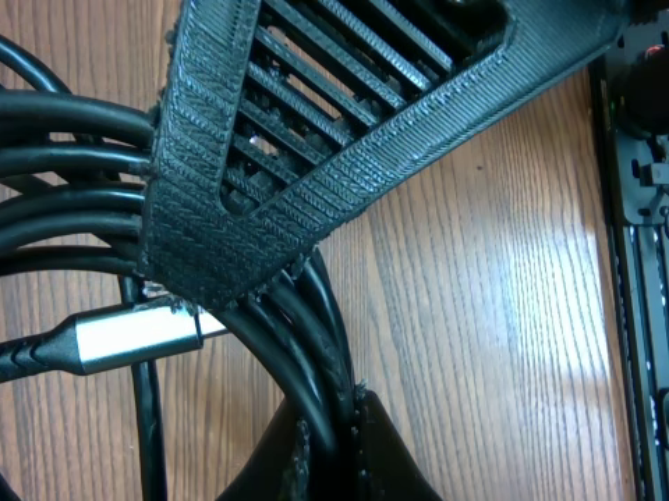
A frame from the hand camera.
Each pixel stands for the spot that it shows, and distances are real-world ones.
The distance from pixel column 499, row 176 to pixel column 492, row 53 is 0.337 m.
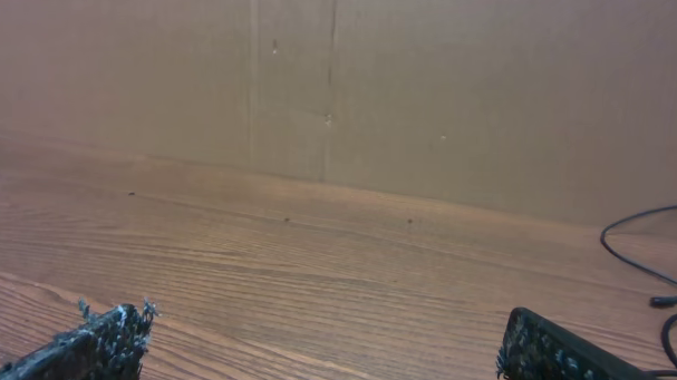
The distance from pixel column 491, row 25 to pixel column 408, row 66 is 0.125 m.
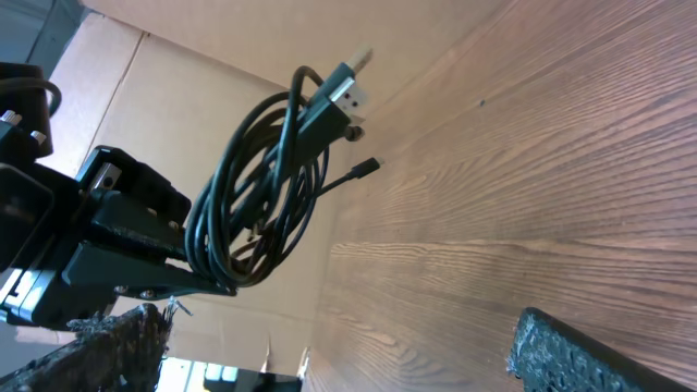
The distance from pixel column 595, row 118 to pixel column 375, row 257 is 0.483 m.
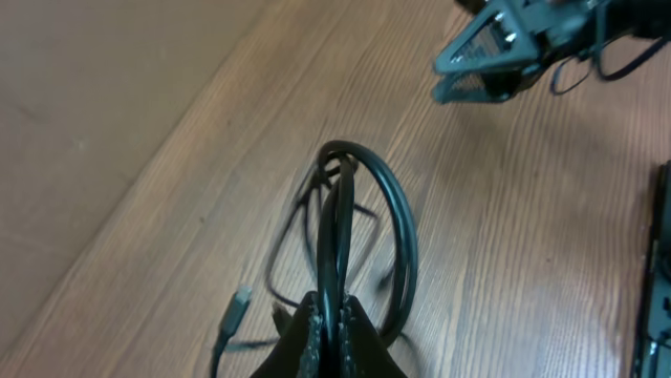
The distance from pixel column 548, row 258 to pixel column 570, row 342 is 0.103 m.
